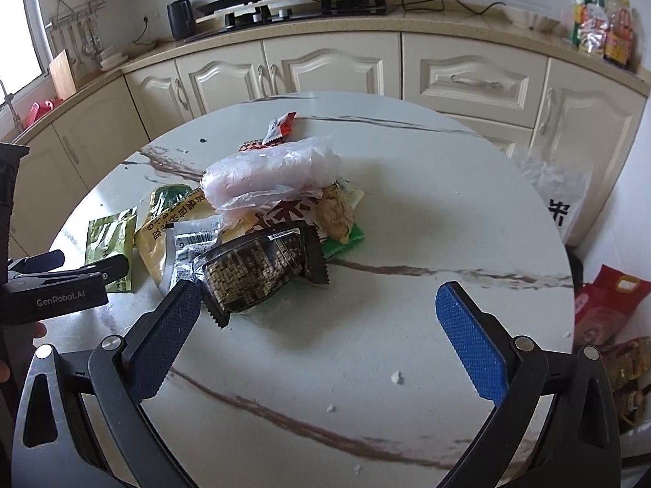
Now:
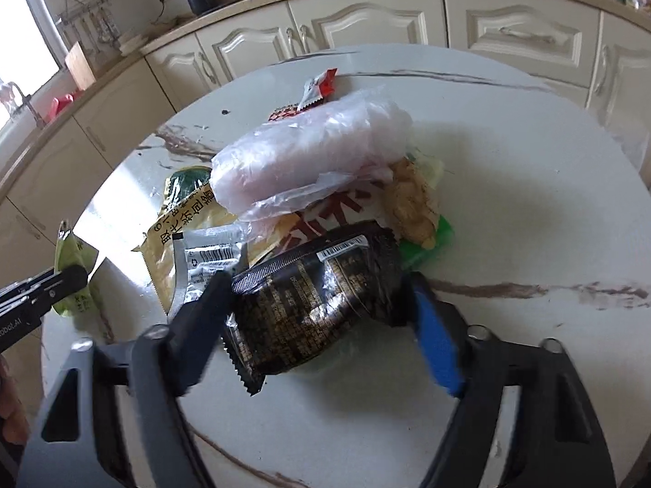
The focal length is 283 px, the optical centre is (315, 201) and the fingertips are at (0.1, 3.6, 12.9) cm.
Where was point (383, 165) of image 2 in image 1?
[318, 187]
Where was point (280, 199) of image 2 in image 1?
[250, 196]
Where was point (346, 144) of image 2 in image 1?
[295, 170]
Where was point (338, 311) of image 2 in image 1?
[282, 269]
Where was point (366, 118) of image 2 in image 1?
[310, 156]
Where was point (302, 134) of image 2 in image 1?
[268, 161]
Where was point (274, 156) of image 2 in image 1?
[250, 172]
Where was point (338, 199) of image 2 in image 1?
[288, 209]
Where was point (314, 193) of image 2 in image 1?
[272, 195]
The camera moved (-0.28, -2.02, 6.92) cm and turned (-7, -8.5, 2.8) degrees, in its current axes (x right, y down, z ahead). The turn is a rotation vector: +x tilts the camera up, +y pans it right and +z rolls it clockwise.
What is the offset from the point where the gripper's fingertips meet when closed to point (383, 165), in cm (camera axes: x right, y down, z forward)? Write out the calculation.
Match in image 1: (318, 187)
Lens distortion: too large to triangulate
Depth: about 12.2 cm
Right of the camera = (x - centre x) * depth / focal length = (383 - 315) * 12.2 / 283 = 2.9 cm
Down from the camera = (y - centre y) * depth / focal length = (165 - 201) * 12.2 / 283 = -1.6 cm
Offset = (right, down, depth) - fingertips = (2.9, -1.6, 12.2) - (0.1, 3.6, 12.9) = (2.8, -5.2, -0.7) cm
Between the fingers? no
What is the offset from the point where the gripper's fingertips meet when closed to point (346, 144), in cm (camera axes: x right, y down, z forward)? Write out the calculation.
Match in image 1: (295, 170)
Lens distortion: too large to triangulate
Depth: about 11.5 cm
Right of the camera = (x - centre x) * depth / focal length = (346 - 315) * 11.5 / 283 = 1.3 cm
Down from the camera = (y - centre y) * depth / focal length = (144 - 201) * 11.5 / 283 = -2.3 cm
Offset = (right, down, depth) - fingertips = (1.3, -2.3, 11.5) - (0.1, 3.6, 12.9) = (1.2, -5.9, -1.4) cm
Between the fingers? no
